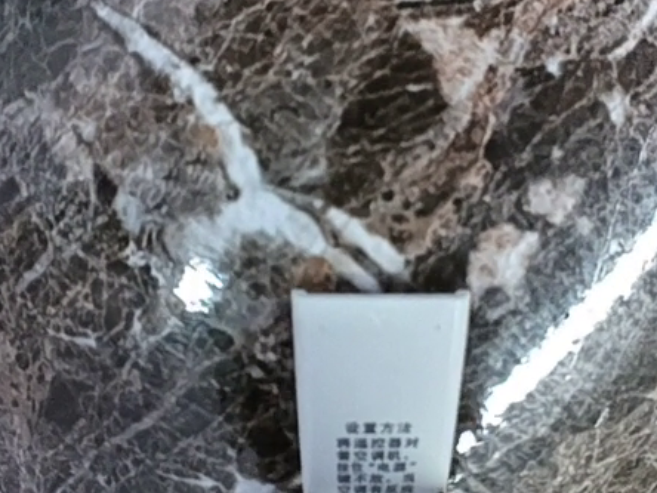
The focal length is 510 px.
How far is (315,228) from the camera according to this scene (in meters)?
0.083

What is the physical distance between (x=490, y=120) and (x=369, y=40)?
0.076ft

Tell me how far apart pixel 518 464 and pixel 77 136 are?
0.105 meters

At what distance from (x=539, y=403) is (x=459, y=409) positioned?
0.016m

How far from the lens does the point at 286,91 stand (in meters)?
0.078

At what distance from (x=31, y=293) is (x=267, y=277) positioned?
0.158ft

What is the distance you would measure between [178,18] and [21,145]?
0.037 metres

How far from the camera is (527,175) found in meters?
0.079

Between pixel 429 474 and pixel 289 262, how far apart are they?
4.5 cm

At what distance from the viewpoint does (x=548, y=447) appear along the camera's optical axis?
91mm

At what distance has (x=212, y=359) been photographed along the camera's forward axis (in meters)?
0.089

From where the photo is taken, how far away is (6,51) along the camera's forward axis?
0.254ft

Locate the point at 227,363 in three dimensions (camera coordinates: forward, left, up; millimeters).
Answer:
(89, 18, -21)

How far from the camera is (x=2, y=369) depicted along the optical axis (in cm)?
9.3

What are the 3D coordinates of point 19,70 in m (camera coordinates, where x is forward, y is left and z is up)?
(0.078, 0.057, 0.032)

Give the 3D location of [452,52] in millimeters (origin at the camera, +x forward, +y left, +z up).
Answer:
(75, -19, 31)

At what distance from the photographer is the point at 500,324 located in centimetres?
8.5

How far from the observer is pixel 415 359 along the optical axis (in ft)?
0.263
